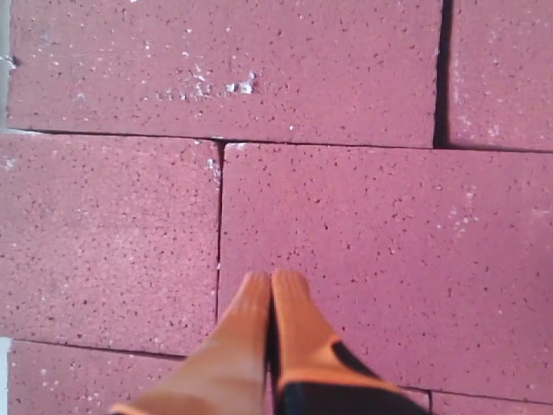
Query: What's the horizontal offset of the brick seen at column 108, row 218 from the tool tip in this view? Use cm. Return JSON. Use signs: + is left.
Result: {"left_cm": 9.2}
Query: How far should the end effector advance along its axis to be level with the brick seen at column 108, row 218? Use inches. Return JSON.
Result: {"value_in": 4.7}
